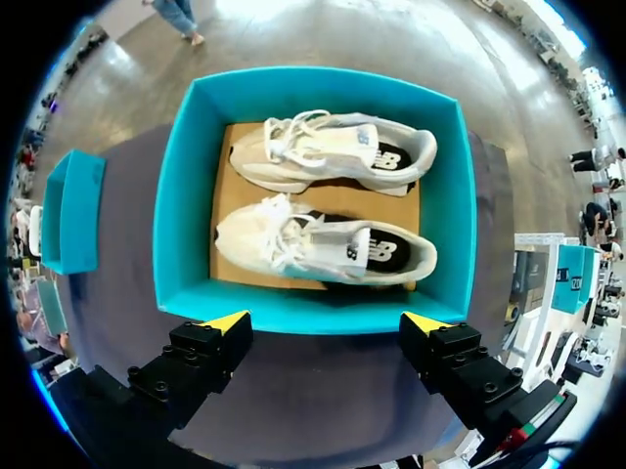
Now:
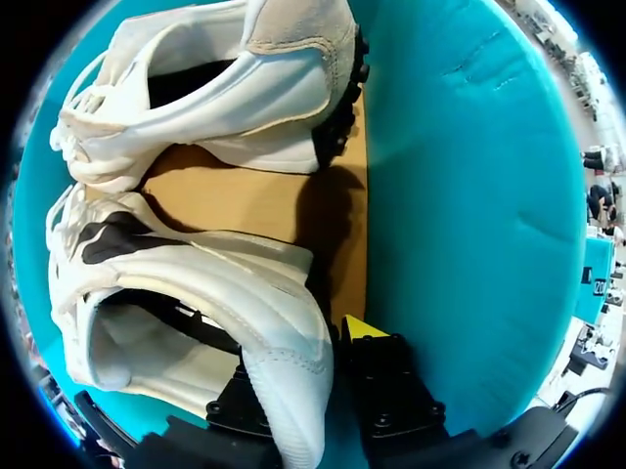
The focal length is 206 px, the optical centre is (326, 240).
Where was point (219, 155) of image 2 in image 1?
[365, 185]
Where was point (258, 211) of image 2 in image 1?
[378, 211]
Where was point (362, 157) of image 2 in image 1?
[417, 193]
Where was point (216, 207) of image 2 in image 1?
[358, 207]
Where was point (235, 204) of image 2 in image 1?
[368, 207]
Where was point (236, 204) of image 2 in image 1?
[368, 207]
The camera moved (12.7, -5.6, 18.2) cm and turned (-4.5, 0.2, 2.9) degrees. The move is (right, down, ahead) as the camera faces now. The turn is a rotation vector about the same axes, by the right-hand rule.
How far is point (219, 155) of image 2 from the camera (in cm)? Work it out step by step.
In image 1: (365, 185)
Lens distortion: too large to triangulate
Estimated depth ≈ 11.7 cm
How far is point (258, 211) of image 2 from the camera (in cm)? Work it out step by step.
In image 1: (378, 211)
Lens distortion: small
With the camera's turn undone = (378, 211) rotated by (4.5, -0.2, -2.9) degrees = (376, 192)
Disparity in x = 376 − 258 = 118 px
Pixels from centre = 376 − 326 = 50 px
Depth = (focal length × move right − pixels from centre × move ahead) / disparity = (206 × 12.7 − 50 × 18.2) / 118 = (2616.2 − 910) / 118 = 1706.2 / 118 = 14.5 cm
